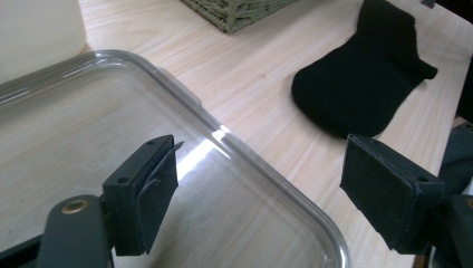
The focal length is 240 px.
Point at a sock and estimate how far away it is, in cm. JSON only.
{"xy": [351, 87], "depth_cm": 21.0}
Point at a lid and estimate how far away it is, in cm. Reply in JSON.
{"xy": [84, 108], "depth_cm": 14.3}
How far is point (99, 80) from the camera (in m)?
0.156
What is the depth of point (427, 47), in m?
0.298
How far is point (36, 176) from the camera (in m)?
0.118
